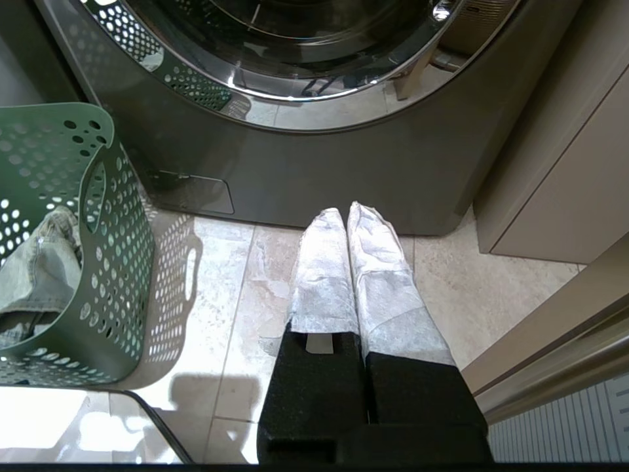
Can you tell me whether the spot at pixel (23, 214) or the spot at pixel (153, 87) is closer to the camera?
Answer: The spot at pixel (153, 87).
distance camera the spot at pixel (414, 142)
In centimeters, please.
Answer: Approx. 64.5cm.
Can you tell me which is farther away, the spot at pixel (130, 109) or the spot at pixel (598, 121)?
Answer: The spot at pixel (130, 109).
Camera-to-spot at pixel (135, 225) range (centimeters)?
Answer: Approx. 72.0cm.
Estimate, in the real 3D scene, the distance from the spot at pixel (135, 225) to the spot at pixel (414, 142). In centimeters, please.
Answer: Approx. 47.7cm.
distance from camera to the spot at pixel (177, 334) (centimeters)?
Answer: Approx. 77.5cm.
